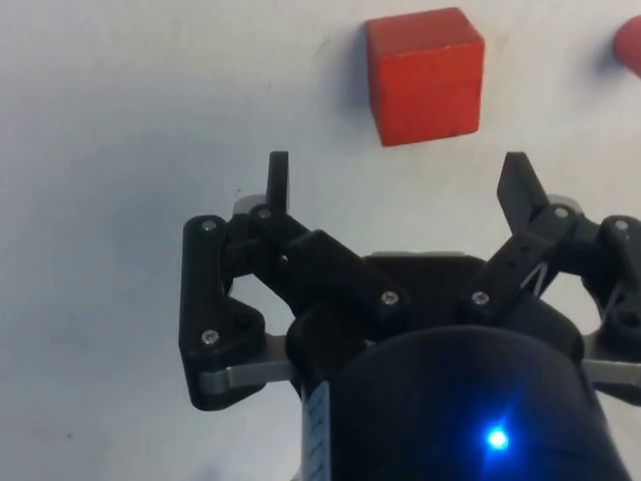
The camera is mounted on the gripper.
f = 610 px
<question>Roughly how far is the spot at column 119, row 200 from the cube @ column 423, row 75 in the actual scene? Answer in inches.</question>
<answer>roughly 8.0 in</answer>
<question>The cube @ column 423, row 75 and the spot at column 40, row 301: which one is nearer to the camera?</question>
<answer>the cube @ column 423, row 75</answer>
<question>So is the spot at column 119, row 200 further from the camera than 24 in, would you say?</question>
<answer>no</answer>
